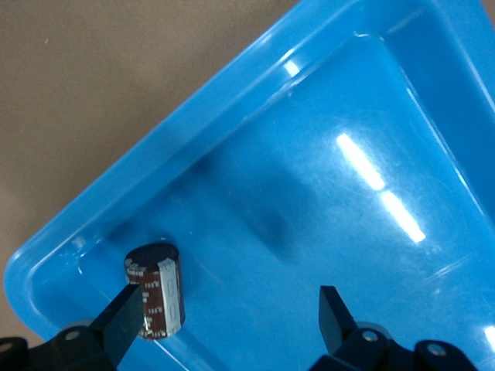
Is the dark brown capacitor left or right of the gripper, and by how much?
It comes to 3.9 cm left.

